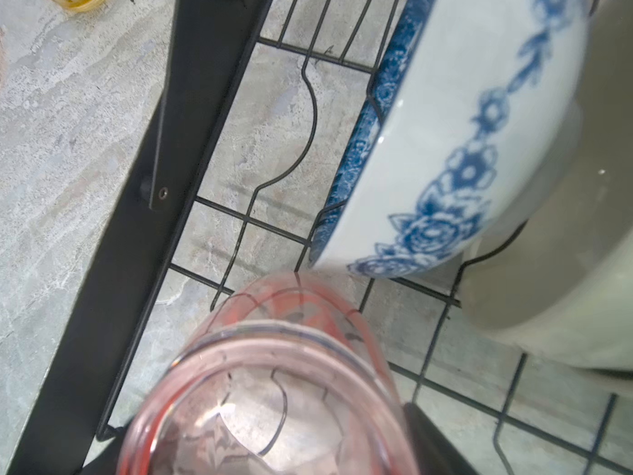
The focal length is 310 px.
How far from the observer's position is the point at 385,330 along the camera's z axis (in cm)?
17.1

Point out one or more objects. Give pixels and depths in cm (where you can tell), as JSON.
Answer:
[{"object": "pink tumbler", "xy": [271, 423]}, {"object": "dividers", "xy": [311, 114], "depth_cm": 18.8}]

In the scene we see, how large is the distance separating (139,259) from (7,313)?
0.474 feet

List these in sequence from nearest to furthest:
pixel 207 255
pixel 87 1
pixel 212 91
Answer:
pixel 212 91 < pixel 207 255 < pixel 87 1

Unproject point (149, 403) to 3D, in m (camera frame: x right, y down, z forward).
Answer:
(-0.034, 0.032, 0.058)

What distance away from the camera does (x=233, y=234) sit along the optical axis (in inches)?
7.14

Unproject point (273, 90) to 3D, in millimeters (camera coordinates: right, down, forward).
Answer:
(-28, -85, 191)

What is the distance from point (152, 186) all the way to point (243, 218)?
0.048 meters

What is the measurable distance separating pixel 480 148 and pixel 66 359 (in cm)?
15.2

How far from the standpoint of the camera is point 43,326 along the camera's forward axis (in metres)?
0.181

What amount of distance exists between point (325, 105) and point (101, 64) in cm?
16.1

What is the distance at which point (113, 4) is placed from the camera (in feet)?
0.675

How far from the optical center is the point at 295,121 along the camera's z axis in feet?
0.616

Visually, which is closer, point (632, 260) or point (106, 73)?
point (632, 260)

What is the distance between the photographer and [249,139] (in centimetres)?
18.8

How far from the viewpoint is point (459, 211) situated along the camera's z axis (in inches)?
3.01

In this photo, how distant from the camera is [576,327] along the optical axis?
0.079 meters

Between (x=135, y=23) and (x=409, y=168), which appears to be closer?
(x=409, y=168)
